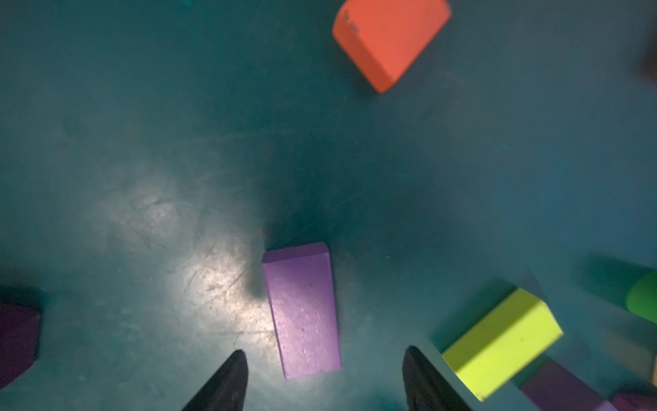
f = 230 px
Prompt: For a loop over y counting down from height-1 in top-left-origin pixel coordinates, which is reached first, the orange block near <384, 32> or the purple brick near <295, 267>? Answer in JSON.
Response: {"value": "the purple brick"}

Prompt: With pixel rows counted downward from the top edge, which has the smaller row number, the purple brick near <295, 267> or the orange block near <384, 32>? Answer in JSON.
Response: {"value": "the orange block"}

